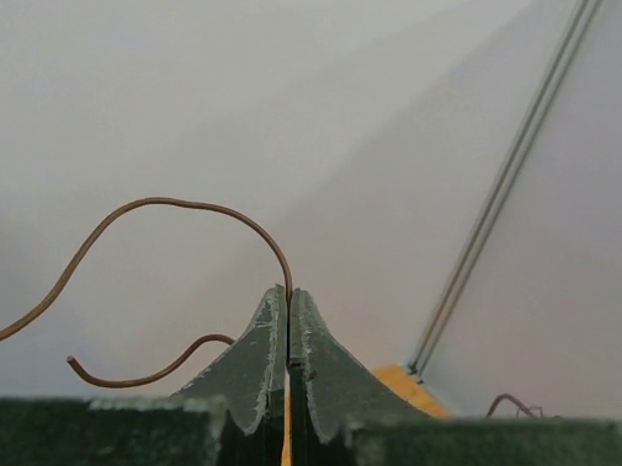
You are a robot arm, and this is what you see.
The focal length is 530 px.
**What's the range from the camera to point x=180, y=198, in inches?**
26.1

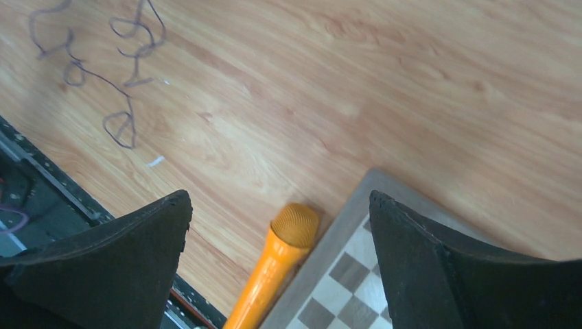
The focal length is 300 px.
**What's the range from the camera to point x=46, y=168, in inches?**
18.7

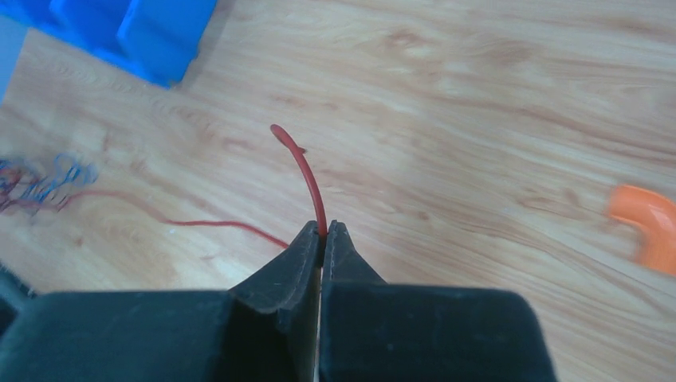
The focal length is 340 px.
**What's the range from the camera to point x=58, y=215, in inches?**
22.9

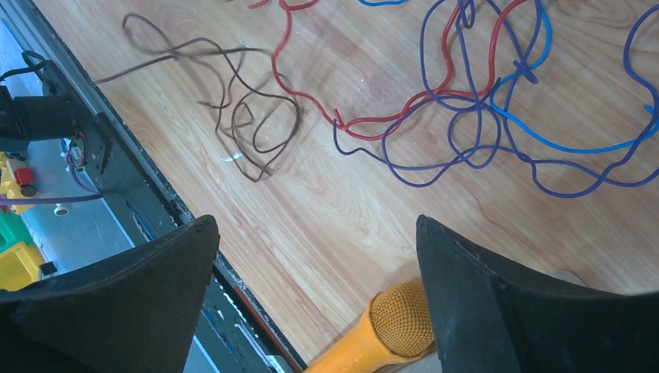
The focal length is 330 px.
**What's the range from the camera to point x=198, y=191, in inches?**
15.0

